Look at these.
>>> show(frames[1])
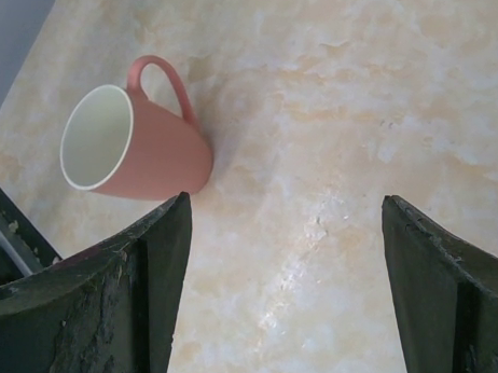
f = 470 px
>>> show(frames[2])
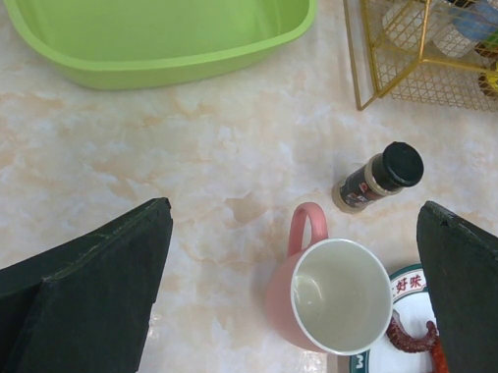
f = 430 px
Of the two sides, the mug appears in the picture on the right.
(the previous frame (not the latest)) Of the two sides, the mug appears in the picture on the left.
